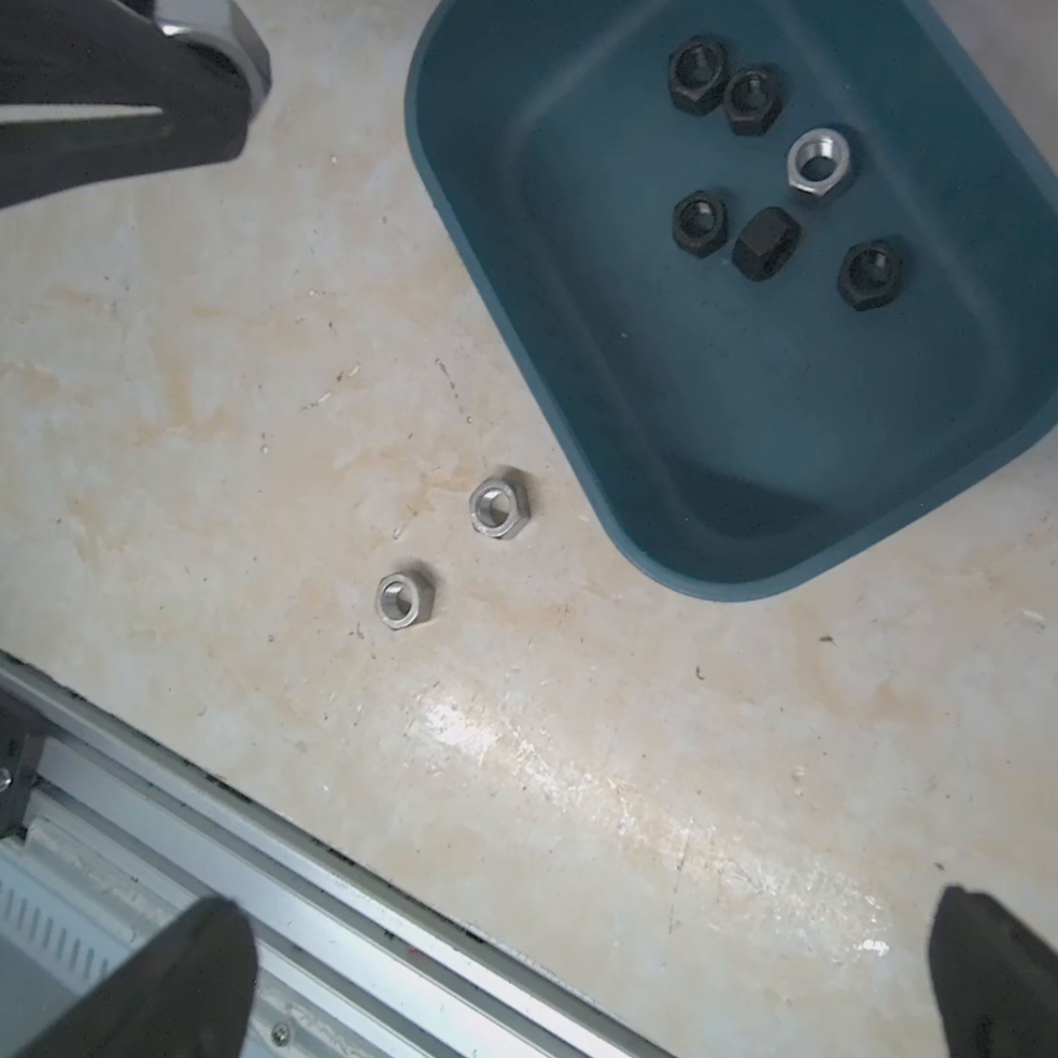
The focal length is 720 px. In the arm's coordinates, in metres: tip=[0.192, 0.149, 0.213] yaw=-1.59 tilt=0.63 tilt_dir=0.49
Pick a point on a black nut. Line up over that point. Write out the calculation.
Black nut: pixel (699, 70)
Where the gripper would land: (771, 675)
Gap right in the picture ≈ -0.026 m
Gap up in the picture ≈ 0.232 m
Picture right, in the arm's axes = (cos(yaw), sin(yaw)) = (cos(-1.59), sin(-1.59)) = (-0.019, -1.000)
Picture up, in the arm's axes = (-sin(yaw), cos(yaw)) = (1.000, -0.019)
Move = gap right · picture right + gap up · picture up = -0.026 · (-0.019, -1.000) + 0.232 · (1.000, -0.019) = (0.232, 0.022) m
Target = tip + move = (0.192, 0.149) + (0.232, 0.022) = (0.424, 0.171) m
Length of the move = √(0.232² + 0.022²) = 0.233 m
Lined up before the move (within 0.02 m)? 0.233 ≥ 0.02, so no
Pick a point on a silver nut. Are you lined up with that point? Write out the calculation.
Silver nut: pixel (820, 155)
Where the gripper would land: (771, 675)
Gap right in the picture ≈ 0.021 m
Gap up in the picture ≈ 0.190 m
Picture right, in the arm's axes = (cos(yaw), sin(yaw)) = (cos(-1.59), sin(-1.59)) = (-0.019, -1.000)
Picture up, in the arm's axes = (-sin(yaw), cos(yaw)) = (1.000, -0.019)
Move = gap right · picture right + gap up · picture up = 0.021 · (-0.019, -1.000) + 0.190 · (1.000, -0.019) = (0.190, -0.025) m
Target = tip + move = (0.192, 0.149) + (0.190, -0.025) = (0.382, 0.124) m
Length of the move = √(0.190² + (-0.025)²) = 0.192 m
Lined up (within 0.02 m)? 0.192 ≥ 0.02, so no
